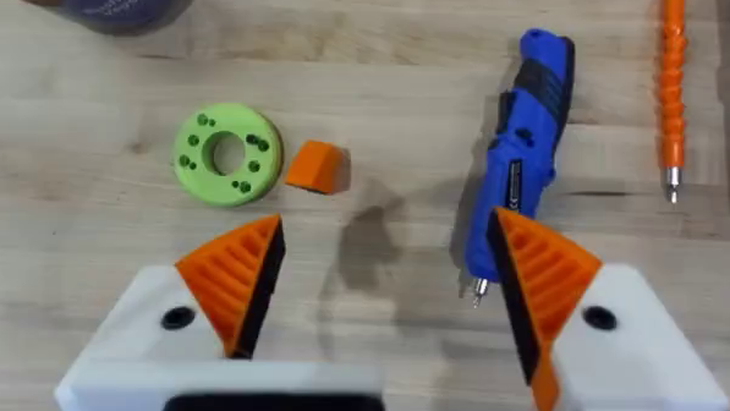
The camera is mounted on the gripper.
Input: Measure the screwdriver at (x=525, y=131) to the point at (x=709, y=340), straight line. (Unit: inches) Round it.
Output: ~9 inches
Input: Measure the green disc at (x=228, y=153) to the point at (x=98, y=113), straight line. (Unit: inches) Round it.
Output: ~5 inches
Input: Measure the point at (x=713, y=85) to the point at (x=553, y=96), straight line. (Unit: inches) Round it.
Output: ~6 inches
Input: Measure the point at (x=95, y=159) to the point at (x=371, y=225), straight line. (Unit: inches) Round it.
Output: ~10 inches
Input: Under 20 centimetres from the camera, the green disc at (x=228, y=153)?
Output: no
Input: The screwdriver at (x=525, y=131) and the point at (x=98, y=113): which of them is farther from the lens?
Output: the point at (x=98, y=113)
